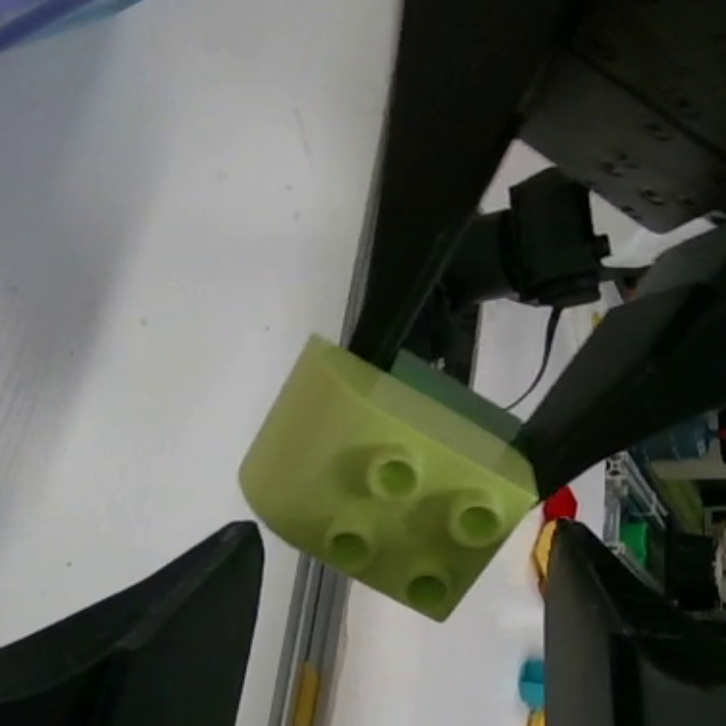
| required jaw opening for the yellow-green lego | 4.8 cm |
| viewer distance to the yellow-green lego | 12.8 cm |
